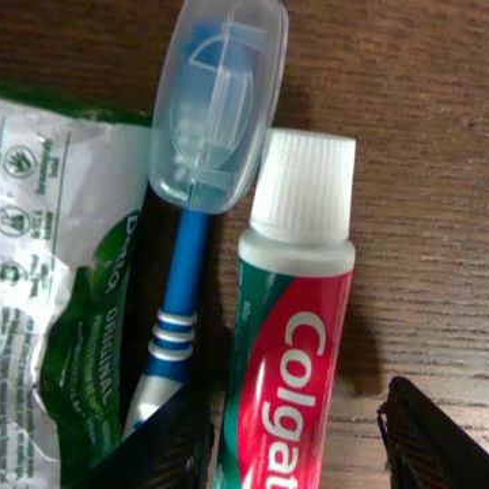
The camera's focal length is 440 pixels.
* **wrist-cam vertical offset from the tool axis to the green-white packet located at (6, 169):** Up: 0.05m.
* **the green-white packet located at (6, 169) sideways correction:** Left: 0.04m.
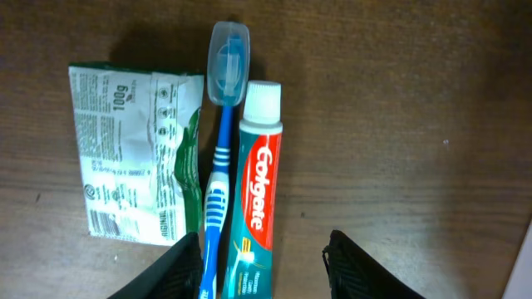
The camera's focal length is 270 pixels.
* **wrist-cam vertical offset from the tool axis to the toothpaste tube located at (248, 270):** Down: 0.06m.
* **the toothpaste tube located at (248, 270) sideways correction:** Left: 0.01m.
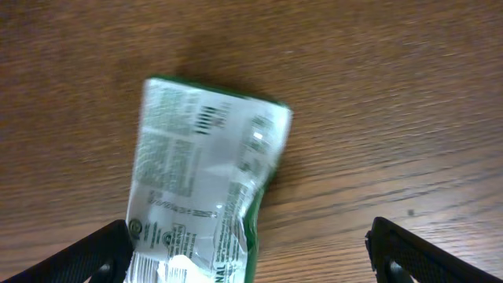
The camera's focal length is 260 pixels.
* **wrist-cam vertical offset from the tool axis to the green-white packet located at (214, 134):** Up: 0.03m.
